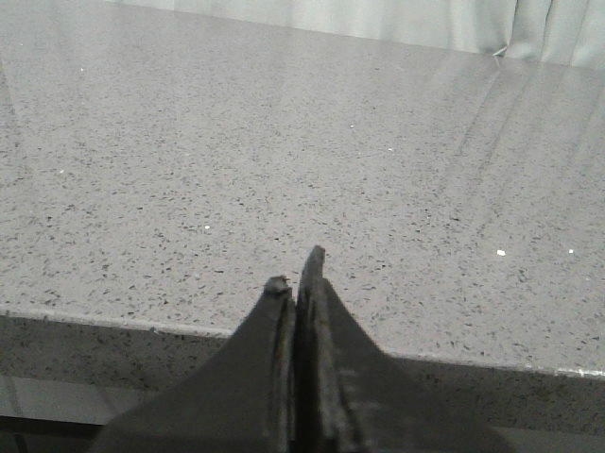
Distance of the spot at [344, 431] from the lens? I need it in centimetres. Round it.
6 centimetres

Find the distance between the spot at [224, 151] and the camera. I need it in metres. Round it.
0.33 metres

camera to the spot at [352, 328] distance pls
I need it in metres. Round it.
0.09 metres

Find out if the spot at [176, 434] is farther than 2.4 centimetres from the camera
Yes

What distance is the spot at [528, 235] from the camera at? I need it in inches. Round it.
11 inches

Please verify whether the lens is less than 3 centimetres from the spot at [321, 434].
No

